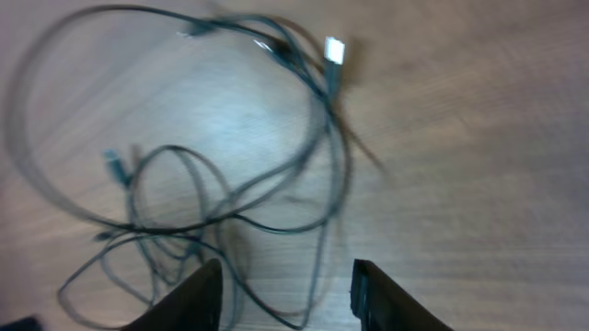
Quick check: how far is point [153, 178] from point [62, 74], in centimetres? About 19.5 centimetres.
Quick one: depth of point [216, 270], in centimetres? Its depth is about 8.6 centimetres.
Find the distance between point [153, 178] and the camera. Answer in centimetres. Maybe 31.8 centimetres.
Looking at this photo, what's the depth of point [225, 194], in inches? Maybe 10.7 inches.
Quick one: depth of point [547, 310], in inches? The camera is 6.7 inches from point [547, 310].
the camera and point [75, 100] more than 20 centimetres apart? Yep
